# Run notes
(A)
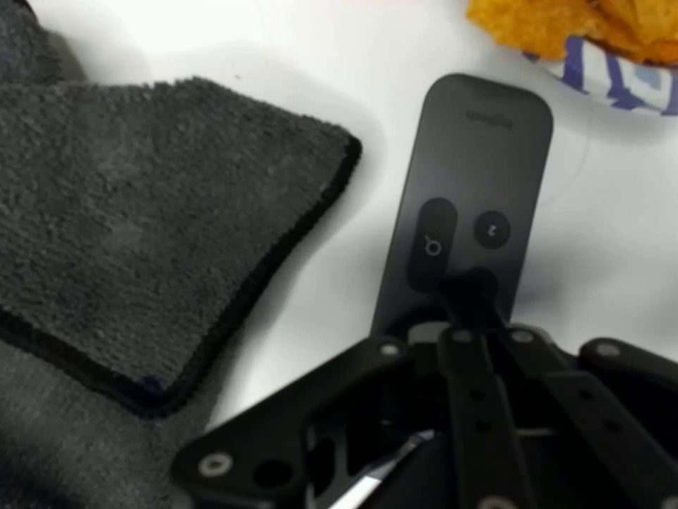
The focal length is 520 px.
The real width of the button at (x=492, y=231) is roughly 1.3 centimetres.
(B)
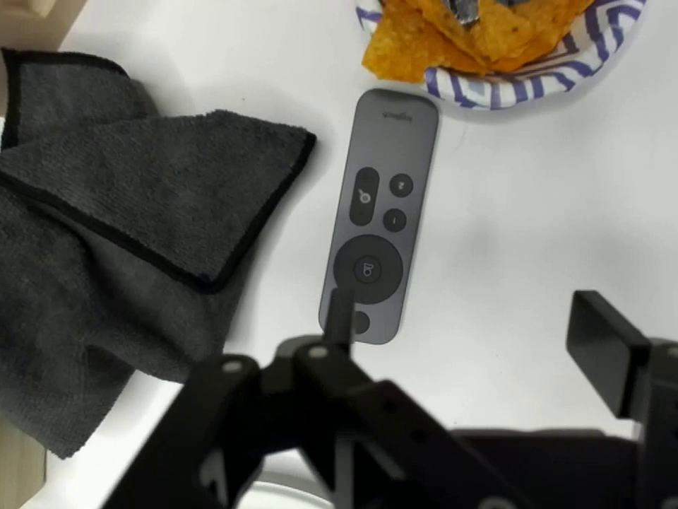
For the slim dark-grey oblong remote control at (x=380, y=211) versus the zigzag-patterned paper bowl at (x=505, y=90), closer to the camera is the zigzag-patterned paper bowl.
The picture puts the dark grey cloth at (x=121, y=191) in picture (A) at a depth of 13.6 centimetres.
